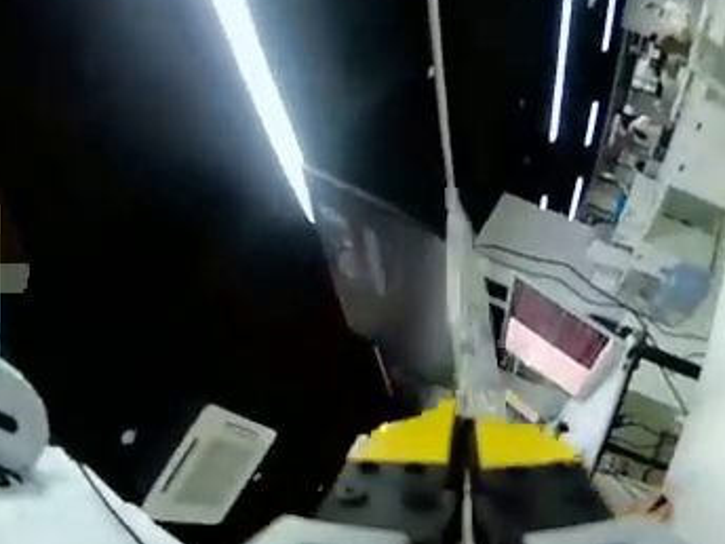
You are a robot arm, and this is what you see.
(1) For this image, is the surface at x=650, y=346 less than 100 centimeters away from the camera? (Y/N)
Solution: Y.
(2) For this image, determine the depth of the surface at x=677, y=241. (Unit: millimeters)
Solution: Approximately 3057 millimeters.
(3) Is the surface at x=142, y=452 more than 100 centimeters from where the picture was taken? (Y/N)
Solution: Y.
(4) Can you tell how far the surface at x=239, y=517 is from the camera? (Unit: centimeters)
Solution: Looks like 351 centimeters.
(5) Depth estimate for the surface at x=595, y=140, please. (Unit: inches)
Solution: That's 205 inches.
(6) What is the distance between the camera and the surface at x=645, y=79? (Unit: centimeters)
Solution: Looks like 424 centimeters.
